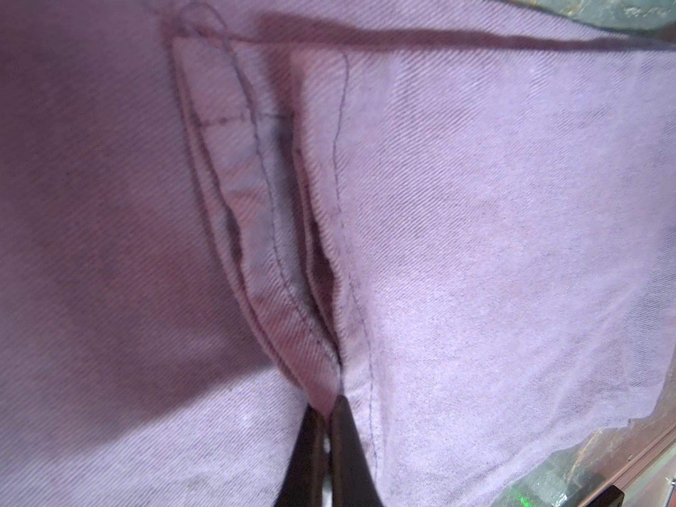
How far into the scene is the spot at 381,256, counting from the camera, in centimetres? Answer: 10.6 cm
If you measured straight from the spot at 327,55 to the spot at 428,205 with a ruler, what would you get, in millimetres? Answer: 57 mm
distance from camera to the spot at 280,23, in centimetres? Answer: 7.6 cm
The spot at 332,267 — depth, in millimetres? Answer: 99 mm
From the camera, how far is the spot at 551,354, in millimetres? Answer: 171 mm
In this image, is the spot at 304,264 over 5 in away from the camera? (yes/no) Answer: no
